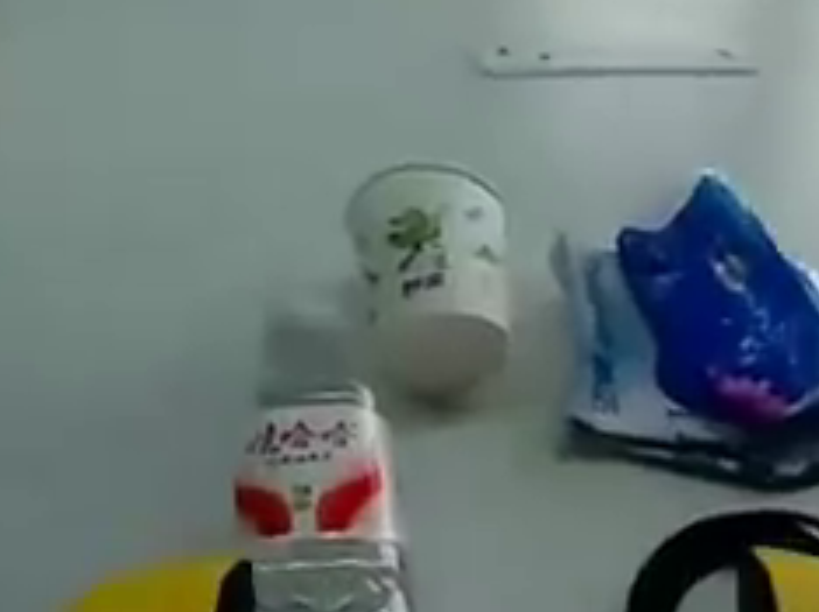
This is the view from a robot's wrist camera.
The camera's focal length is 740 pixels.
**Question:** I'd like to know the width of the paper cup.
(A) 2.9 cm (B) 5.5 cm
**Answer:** (B)

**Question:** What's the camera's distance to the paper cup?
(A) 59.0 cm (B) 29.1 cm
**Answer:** (B)

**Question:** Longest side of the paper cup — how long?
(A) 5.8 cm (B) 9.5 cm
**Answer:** (B)

